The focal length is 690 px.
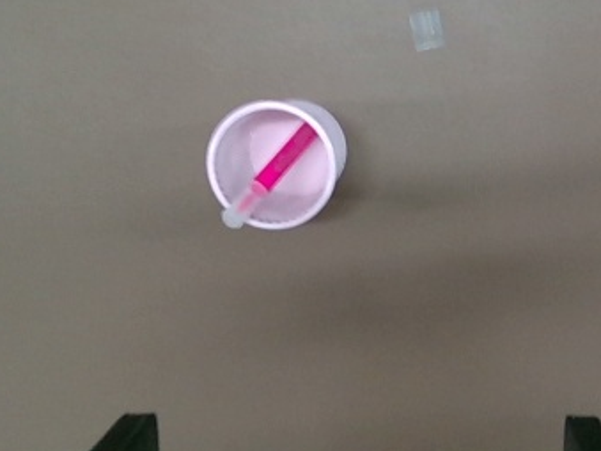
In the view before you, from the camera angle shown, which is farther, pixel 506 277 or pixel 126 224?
pixel 126 224

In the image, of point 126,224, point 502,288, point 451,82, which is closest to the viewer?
point 451,82

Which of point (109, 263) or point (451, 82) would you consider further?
point (109, 263)

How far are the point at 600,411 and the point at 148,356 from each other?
403 millimetres

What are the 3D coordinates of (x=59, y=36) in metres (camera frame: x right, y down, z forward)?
(-0.194, -0.155, 0.583)

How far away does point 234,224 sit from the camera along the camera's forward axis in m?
0.500

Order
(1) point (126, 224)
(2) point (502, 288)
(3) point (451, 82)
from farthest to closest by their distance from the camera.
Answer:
(1) point (126, 224)
(2) point (502, 288)
(3) point (451, 82)

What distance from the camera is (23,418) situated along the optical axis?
67.9 centimetres

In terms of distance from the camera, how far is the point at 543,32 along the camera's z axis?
1.697 ft

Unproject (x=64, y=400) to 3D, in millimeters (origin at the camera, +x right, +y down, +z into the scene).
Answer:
(-207, 155, 668)

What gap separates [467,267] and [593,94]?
0.582 feet

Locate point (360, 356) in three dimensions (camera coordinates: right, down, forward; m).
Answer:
(0.055, 0.113, 0.612)

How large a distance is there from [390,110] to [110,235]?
26.2 cm

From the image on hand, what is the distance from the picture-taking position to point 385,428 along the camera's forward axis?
0.626 meters

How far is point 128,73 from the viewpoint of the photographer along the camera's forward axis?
1.908 ft

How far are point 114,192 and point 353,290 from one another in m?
0.219

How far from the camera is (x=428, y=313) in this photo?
1.942 ft

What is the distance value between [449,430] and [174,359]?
25.2 cm

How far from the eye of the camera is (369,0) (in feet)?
1.752

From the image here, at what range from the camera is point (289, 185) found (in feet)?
1.875

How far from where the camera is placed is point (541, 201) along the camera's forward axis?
1.809ft

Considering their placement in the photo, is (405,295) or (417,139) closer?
(417,139)

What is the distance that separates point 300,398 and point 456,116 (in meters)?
0.285
